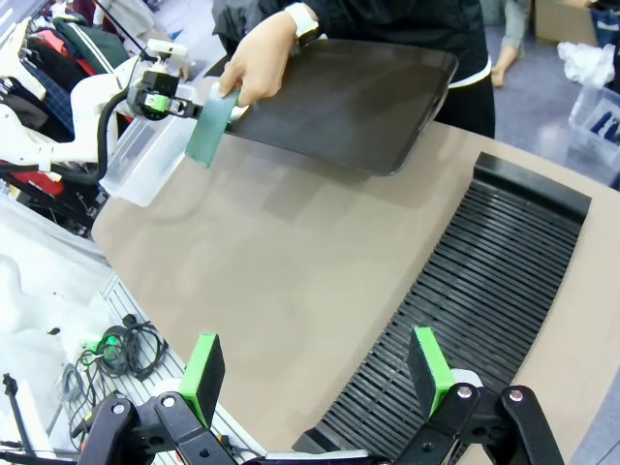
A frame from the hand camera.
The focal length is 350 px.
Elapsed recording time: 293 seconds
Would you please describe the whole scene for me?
A light brown table with a black ribbed rack on it is seen from above, with a gripper's two jaws at the bottom of the view. A person in dark clothing stands at the far side with a large dark tray and a flat greenish item, next to a white robot arm. Around the table there are clothes, clear plastic containers and some tangled cables.
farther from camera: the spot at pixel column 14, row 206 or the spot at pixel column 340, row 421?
The spot at pixel column 14, row 206
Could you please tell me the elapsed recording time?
The elapsed recording time is 293 seconds.
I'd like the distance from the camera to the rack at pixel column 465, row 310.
About 40.2 cm
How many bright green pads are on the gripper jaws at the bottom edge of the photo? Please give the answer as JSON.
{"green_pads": 2}
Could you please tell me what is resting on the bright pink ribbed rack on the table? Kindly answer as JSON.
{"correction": "The ribbed rack on the table is black, not bright pink.", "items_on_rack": "nothing visible"}
